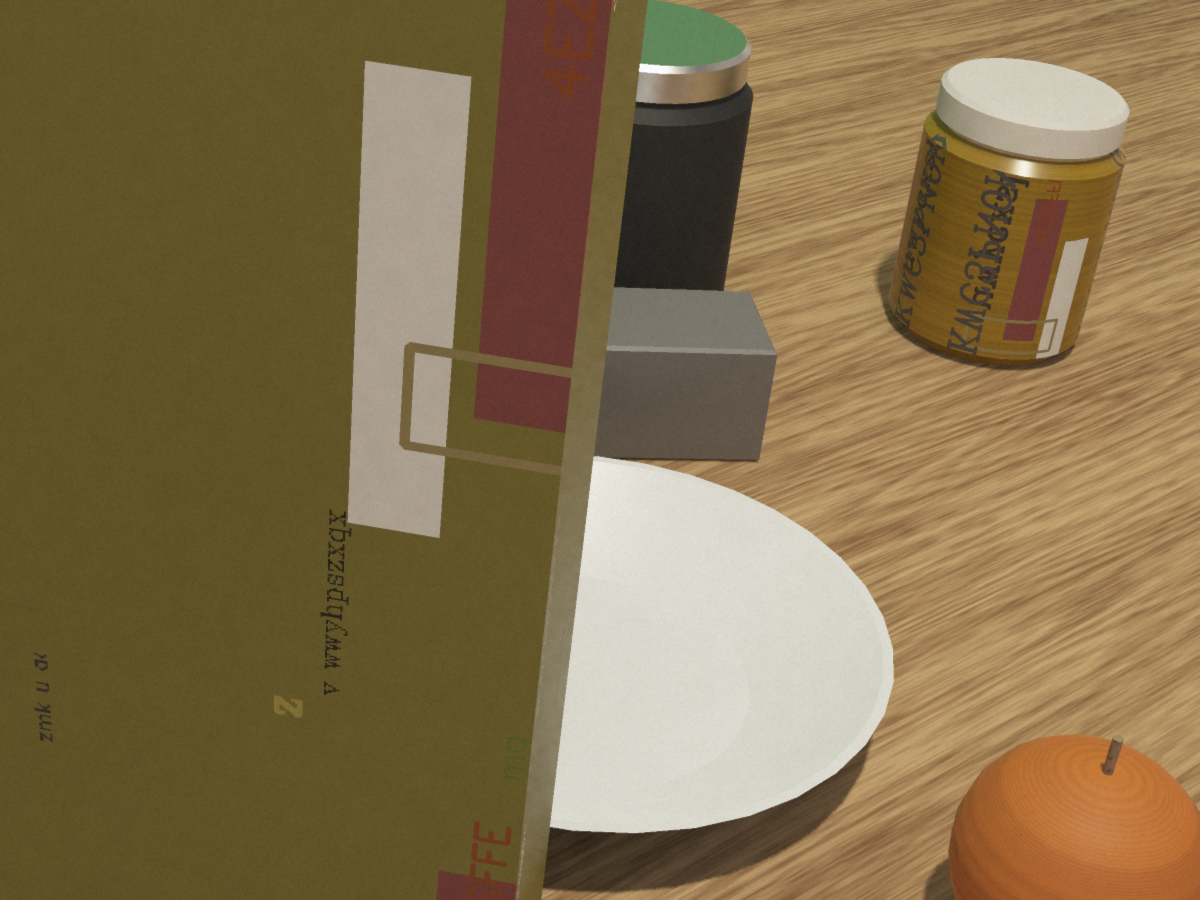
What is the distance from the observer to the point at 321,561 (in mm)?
323

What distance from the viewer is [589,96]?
273 millimetres

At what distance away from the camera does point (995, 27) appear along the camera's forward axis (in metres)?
1.089

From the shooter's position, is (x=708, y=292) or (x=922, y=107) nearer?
(x=708, y=292)

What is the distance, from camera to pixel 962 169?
685mm

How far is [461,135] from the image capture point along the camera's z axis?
10.97 inches

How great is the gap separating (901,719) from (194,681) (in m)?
0.249

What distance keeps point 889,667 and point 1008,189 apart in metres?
0.241

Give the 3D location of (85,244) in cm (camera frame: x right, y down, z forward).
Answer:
(-8.3, -3.3, 29.8)

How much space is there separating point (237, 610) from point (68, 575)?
0.103 feet

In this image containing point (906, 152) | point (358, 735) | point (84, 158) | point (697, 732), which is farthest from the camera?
point (906, 152)

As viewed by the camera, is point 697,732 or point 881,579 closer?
point 697,732

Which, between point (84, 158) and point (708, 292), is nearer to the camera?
point (84, 158)

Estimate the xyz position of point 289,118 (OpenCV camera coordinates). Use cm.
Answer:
(-4.7, -5.0, 28.1)

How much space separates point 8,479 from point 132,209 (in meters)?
0.061

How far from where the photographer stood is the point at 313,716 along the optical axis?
0.341 meters

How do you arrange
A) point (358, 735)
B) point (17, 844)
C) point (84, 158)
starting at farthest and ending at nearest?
point (17, 844)
point (358, 735)
point (84, 158)

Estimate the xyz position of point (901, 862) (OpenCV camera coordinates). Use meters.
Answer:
(0.078, 0.107, 0.478)

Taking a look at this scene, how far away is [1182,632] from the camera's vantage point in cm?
58.0

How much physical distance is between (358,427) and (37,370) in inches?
2.18

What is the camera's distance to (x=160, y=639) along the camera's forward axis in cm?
33.7

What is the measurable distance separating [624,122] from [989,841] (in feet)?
0.666

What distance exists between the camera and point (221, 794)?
13.95 inches
